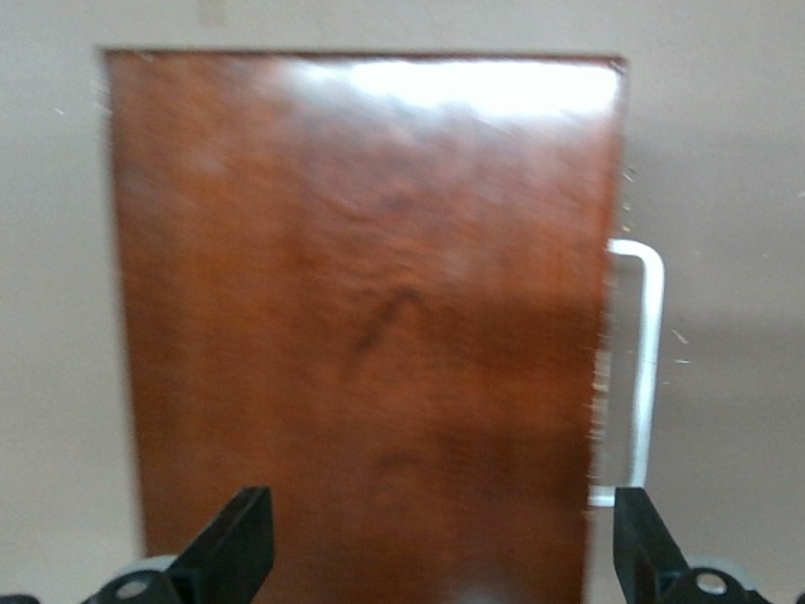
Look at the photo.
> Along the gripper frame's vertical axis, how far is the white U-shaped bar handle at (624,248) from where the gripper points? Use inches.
2.7 in up
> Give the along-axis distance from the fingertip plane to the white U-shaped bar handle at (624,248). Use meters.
0.330 m
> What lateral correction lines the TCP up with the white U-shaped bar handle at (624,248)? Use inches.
5.1 in to the right
